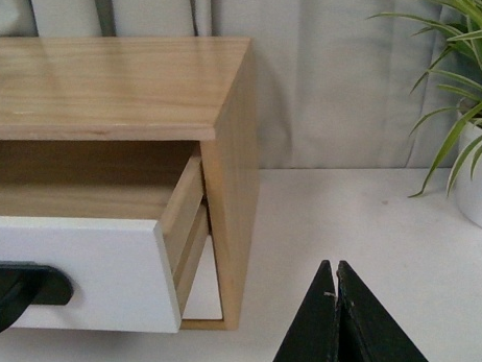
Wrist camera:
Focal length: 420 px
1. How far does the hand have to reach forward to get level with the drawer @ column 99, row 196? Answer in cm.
approx. 22.1 centimetres
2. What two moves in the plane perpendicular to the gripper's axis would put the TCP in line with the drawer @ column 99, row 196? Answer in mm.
left: 171 millimetres, down: 123 millimetres
